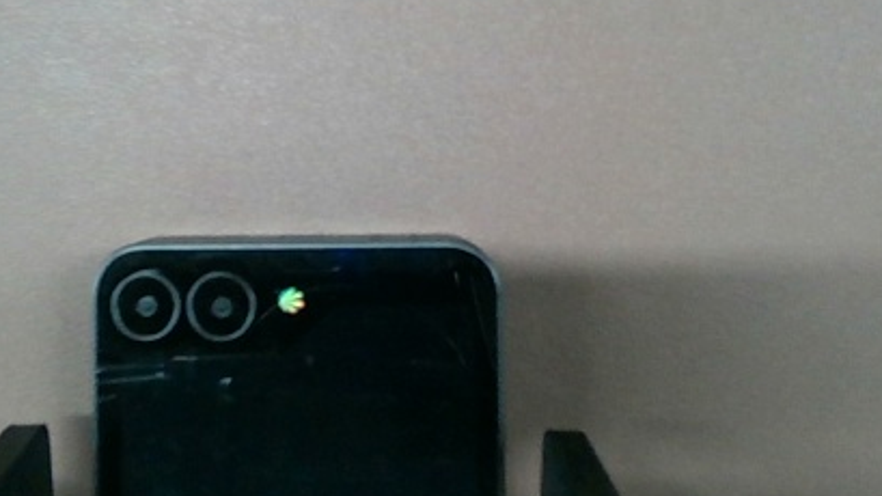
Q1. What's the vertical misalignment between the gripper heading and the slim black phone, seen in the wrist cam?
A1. 0.013 m up.

